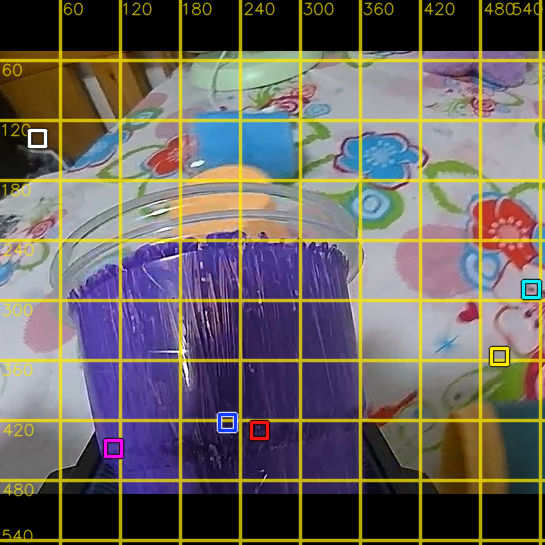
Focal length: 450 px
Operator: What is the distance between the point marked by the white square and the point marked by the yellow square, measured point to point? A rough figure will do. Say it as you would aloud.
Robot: One hundred four centimetres.
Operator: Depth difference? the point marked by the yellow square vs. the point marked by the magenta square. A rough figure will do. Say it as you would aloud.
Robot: Fourteen centimetres.
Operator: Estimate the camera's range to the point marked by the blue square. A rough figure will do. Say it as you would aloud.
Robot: Seven centimetres.
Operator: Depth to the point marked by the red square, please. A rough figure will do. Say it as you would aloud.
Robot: Seven centimetres.
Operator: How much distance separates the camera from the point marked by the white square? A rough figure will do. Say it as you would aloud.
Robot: Ninety-two centimetres.
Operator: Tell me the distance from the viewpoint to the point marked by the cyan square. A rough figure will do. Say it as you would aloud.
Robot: Twenty-four centimetres.
